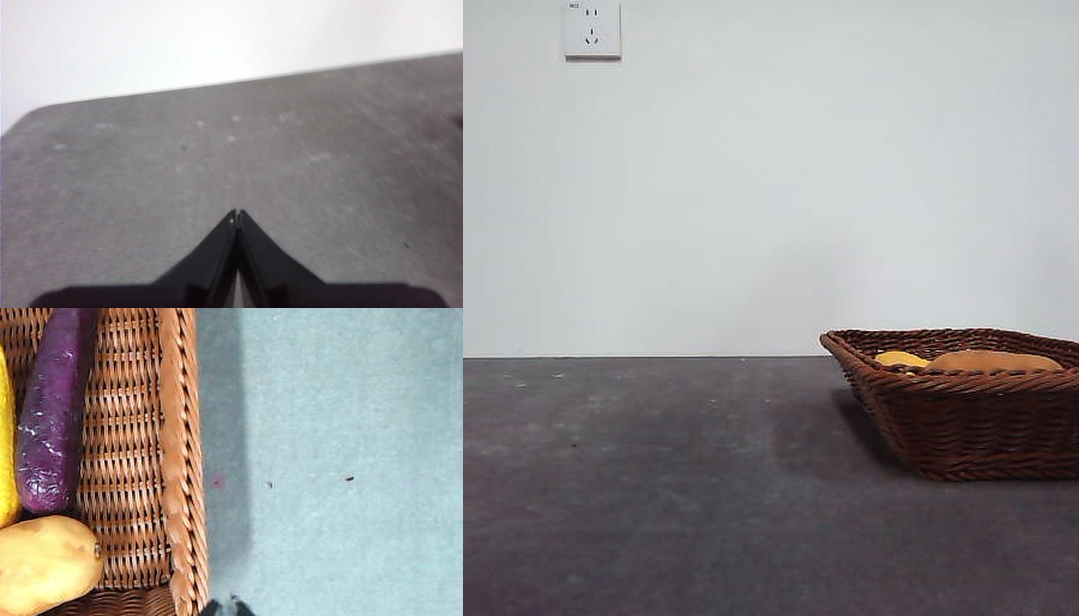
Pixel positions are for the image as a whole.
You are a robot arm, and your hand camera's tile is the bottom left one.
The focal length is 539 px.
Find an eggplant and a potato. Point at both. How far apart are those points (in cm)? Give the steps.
Eggplant: at (59, 398), depth ≈ 32.8 cm
Potato: at (32, 568), depth ≈ 31.6 cm
Gap in the image plane ≈ 10.2 cm
Depth gap = 32.8 - 31.6 = 1.2 cm
Straight-line distance = √(gap in the image plane² + depth gap²) = √(10.2² + 1.2²) = 10.3 cm
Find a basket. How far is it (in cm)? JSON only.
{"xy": [179, 463], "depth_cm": 30.0}
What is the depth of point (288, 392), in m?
0.37
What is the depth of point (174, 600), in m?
0.34
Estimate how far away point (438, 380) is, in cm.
35.7
